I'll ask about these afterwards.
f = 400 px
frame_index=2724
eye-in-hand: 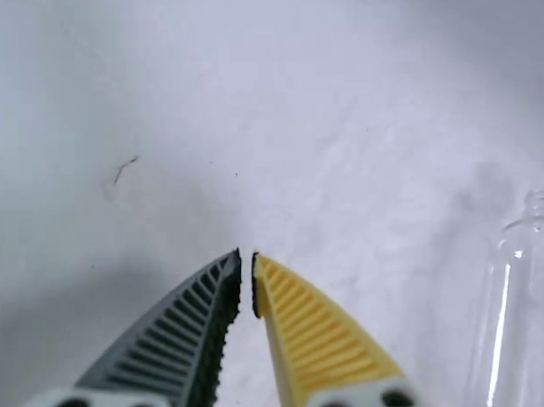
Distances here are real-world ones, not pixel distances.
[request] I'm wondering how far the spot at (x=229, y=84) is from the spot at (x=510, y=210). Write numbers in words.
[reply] six inches
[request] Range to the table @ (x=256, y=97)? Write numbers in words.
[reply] seven inches
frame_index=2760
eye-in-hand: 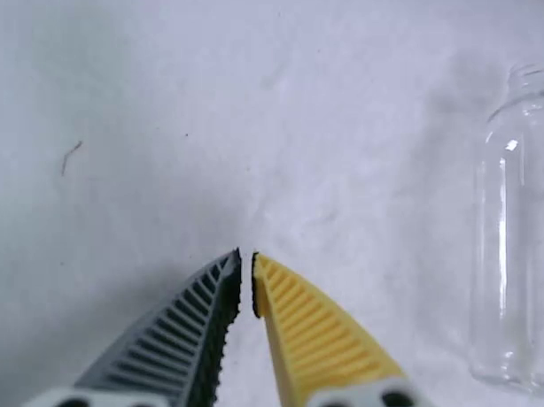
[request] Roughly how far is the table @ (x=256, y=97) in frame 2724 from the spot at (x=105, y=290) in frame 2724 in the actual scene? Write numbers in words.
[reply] four inches
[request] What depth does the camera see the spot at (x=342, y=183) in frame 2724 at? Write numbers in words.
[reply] seven inches
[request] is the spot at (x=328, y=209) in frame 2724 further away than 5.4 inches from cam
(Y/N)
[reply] Y
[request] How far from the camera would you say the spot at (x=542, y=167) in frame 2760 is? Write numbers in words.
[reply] six inches
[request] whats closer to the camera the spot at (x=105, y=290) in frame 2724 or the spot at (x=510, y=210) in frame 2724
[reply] the spot at (x=105, y=290) in frame 2724
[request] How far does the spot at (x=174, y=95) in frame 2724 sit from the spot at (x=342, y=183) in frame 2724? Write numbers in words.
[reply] three inches
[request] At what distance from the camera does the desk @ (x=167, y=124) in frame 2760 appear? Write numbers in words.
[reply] six inches
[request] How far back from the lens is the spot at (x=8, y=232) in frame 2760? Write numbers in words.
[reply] six inches
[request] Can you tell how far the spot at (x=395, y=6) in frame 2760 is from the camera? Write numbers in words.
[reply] seven inches
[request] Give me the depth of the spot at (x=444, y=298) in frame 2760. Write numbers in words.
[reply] six inches
